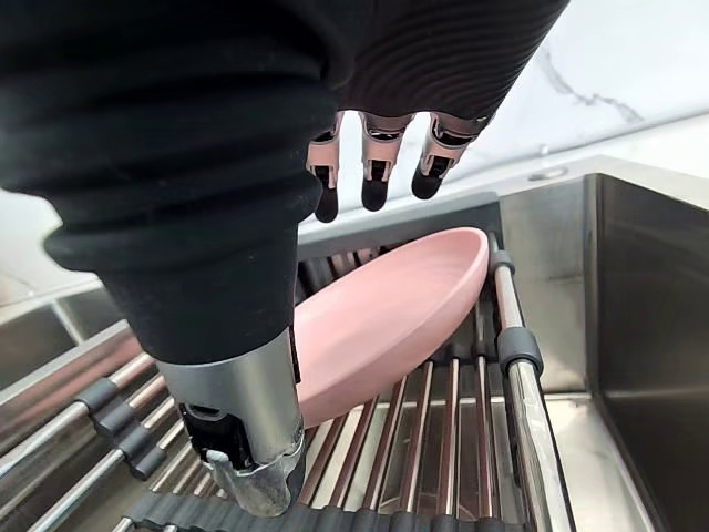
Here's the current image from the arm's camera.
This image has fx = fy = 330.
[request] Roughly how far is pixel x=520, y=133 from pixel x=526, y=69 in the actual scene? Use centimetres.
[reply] 6.2
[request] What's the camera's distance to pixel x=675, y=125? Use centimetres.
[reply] 33.4
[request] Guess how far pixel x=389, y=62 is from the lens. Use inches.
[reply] 2.9
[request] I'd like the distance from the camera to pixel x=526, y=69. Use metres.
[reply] 0.350
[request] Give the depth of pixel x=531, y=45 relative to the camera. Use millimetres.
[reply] 74
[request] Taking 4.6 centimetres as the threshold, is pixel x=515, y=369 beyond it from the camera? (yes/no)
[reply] Yes.
